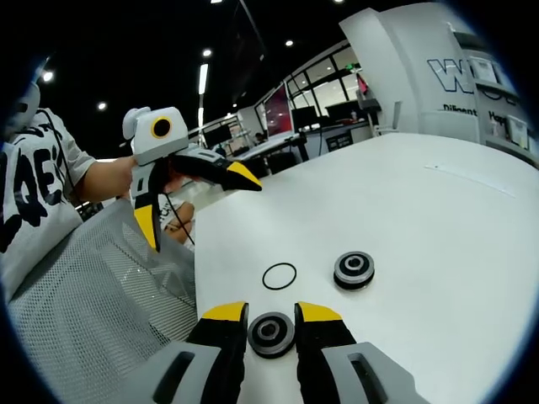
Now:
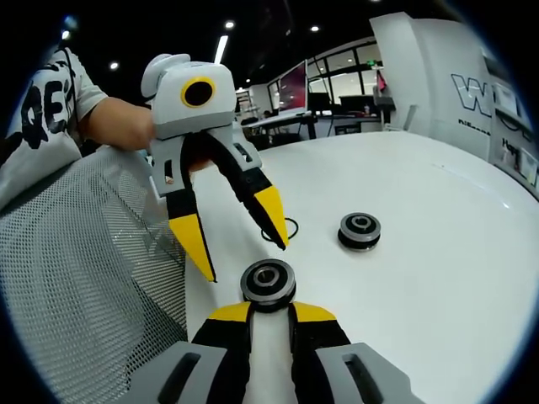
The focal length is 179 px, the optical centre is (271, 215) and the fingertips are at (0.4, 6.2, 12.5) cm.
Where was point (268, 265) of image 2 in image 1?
[269, 319]
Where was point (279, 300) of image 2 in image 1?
[281, 349]
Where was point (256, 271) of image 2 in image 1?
[259, 325]
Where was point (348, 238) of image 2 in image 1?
[343, 282]
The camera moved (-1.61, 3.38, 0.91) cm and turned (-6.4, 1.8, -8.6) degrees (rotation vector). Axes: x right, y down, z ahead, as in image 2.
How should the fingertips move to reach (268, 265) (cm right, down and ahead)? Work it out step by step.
In image 1: (269, 319)
Lens distortion: too large to triangulate
Depth by eye ≈ 13.8 cm
Right of the camera = (x − centre x) × depth / focal length = (268 − 271) × 13.8 / 179 = -0.2 cm
Down from the camera = (y − centre y) × depth / focal length = (265 − 215) × 13.8 / 179 = 3.9 cm
Offset = (right, down, depth) − fingertips = (-0.2, 3.9, 13.8) − (0.4, 6.2, 12.5) = (-0.6, -2.3, 1.3) cm
Would closing now pinch that exact spot? no
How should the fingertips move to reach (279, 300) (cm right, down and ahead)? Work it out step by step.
In image 1: (281, 349)
Lens distortion: too large to triangulate
Depth by eye ≈ 11.3 cm
Right of the camera ≈ 0.6 cm
Down from the camera ≈ 5.9 cm
Offset = (right, down, depth) − fingertips = (0.6, 5.9, 11.3) − (0.4, 6.2, 12.5) = (0.2, -0.3, -1.2) cm
Would closing now pinch that exact spot? yes
